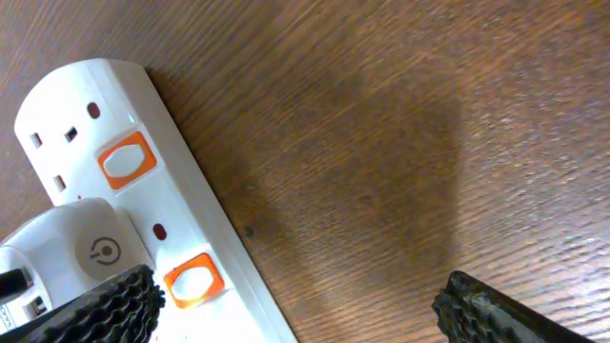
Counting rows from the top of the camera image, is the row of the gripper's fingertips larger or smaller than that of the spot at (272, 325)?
Smaller.
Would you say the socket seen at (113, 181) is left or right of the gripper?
Left.
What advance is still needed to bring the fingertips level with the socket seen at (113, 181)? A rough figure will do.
4 centimeters.
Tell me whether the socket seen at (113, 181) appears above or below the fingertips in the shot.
Above.
